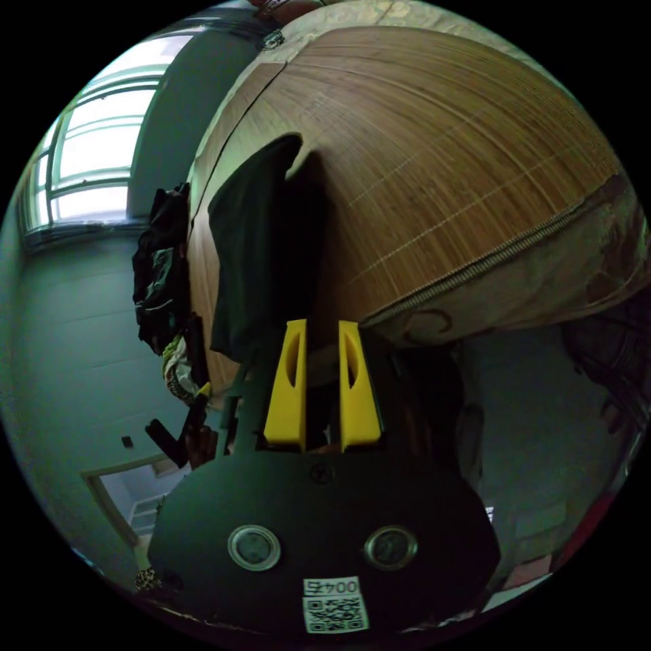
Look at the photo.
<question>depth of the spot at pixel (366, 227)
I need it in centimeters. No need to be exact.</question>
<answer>15 cm</answer>
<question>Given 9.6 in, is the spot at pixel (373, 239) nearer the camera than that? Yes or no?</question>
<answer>yes</answer>
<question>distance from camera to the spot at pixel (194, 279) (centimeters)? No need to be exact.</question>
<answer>64 cm</answer>
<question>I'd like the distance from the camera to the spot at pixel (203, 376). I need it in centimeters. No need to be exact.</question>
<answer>65 cm</answer>
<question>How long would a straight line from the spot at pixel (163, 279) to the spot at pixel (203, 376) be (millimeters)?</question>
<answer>512 mm</answer>
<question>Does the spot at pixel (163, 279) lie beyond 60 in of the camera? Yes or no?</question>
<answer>no</answer>
